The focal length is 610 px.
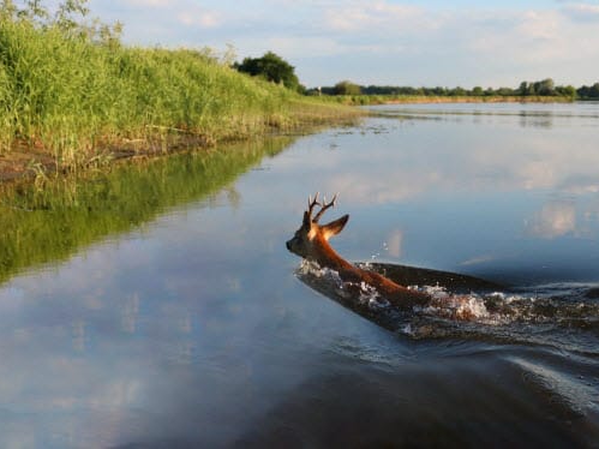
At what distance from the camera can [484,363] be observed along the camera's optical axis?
4.67 m

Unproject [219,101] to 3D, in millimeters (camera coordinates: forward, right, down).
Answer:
(21773, -2829, -4339)

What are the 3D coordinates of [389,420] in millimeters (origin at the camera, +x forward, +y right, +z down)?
(3876, 571, 1244)

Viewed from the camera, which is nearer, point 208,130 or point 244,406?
point 244,406

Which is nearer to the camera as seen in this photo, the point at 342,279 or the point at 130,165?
the point at 342,279

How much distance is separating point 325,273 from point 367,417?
2.85 m

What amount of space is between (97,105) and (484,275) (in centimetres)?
1121

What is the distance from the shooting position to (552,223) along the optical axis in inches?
363

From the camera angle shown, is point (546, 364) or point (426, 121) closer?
point (546, 364)

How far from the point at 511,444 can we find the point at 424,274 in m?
3.55

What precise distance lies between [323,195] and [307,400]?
7.95 metres

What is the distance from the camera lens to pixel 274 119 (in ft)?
98.5

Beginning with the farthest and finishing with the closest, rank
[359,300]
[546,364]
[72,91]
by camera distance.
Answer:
[72,91] > [359,300] > [546,364]

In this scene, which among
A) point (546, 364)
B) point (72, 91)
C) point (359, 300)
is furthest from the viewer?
point (72, 91)

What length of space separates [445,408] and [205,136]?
18299mm

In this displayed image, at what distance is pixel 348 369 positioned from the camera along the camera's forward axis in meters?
4.67

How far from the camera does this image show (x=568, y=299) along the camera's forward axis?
19.8 feet

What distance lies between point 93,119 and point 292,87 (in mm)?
44752

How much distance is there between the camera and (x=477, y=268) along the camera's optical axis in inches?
280

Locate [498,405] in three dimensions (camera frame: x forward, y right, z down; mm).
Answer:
(4033, 1323, 1199)

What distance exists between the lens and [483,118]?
145ft

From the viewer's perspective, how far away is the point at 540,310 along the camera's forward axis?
18.7 feet

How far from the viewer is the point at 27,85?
12.9 metres
